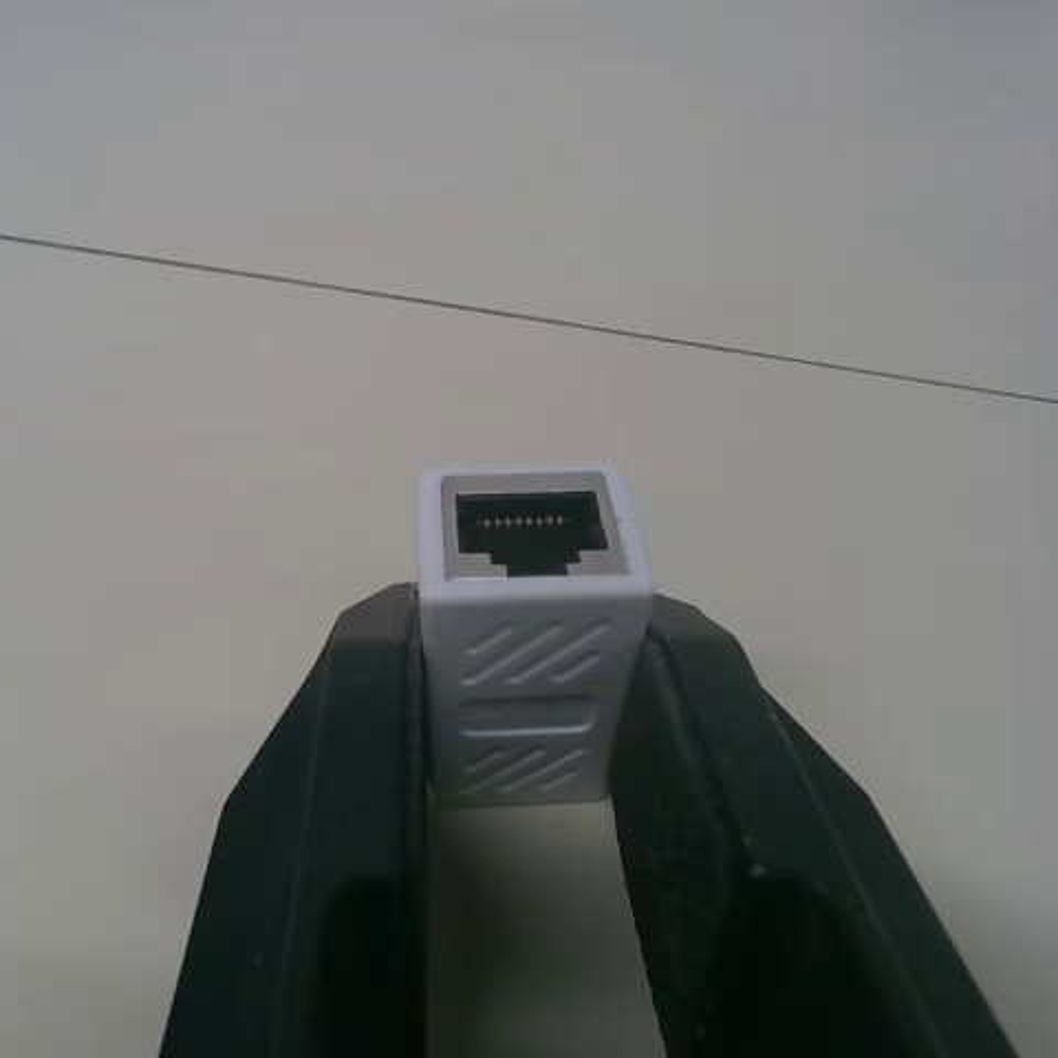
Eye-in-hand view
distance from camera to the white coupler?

7.8 centimeters

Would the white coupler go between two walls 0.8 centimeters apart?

no

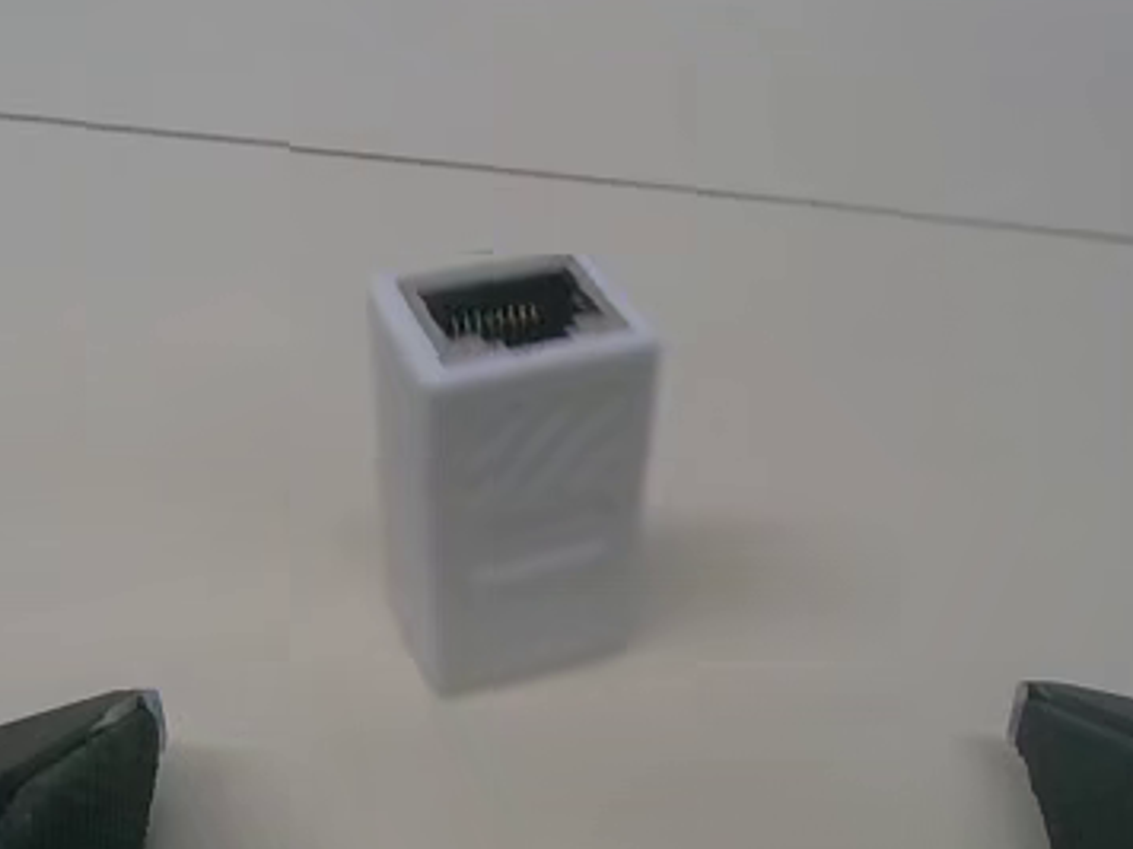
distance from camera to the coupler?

10.6 centimeters

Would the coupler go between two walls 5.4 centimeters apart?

yes

